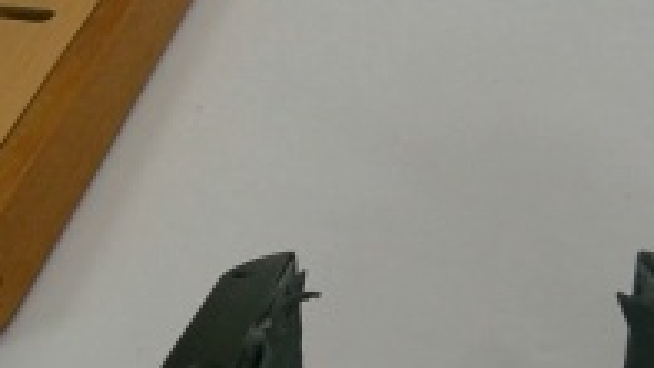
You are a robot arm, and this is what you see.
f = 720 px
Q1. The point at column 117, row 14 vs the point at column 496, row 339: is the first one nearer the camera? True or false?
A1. false

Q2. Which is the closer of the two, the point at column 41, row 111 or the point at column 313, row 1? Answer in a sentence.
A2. The closer one is the point at column 41, row 111.

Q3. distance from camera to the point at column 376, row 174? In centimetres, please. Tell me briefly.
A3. Around 17.9cm.

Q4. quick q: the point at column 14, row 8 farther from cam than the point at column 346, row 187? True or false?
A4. true

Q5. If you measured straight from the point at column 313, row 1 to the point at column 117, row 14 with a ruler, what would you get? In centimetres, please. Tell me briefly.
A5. ~5.9cm

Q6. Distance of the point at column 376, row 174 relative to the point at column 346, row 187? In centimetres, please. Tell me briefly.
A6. Somewhere around 0.8cm.

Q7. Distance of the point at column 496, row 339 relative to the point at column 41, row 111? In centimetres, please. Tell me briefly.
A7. Around 11.6cm, point to point.

